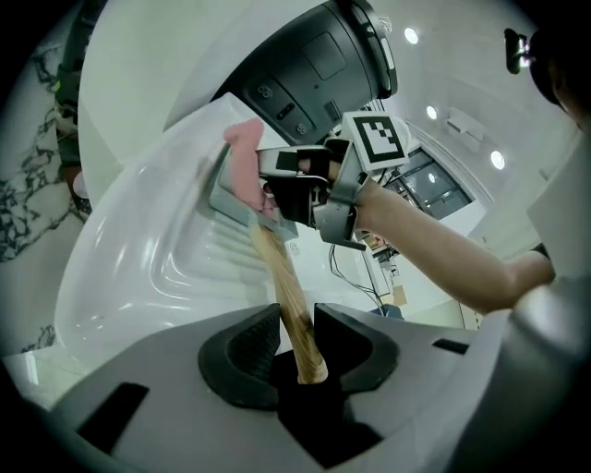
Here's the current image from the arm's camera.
- range to the surface at x=331, y=179: 5.5 inches
- scrubber position in the image: x=245, y=164
- the pan z distance from camera: 6.2 inches
- depth to the surface at x=369, y=118: 4.4 inches
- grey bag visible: No
